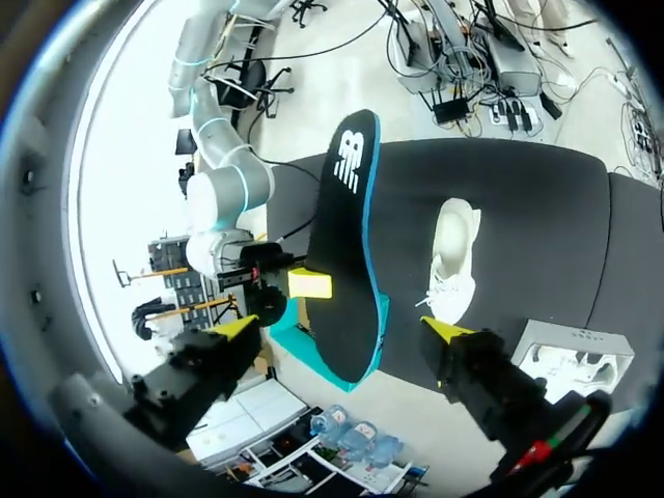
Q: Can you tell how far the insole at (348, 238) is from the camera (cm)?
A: 17.5 cm
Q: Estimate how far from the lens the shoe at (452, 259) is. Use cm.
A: 37.4 cm
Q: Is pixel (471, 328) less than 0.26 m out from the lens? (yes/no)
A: no
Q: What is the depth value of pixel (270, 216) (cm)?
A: 94.9 cm
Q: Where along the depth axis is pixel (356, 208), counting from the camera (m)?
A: 0.167 m
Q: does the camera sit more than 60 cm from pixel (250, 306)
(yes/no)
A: no
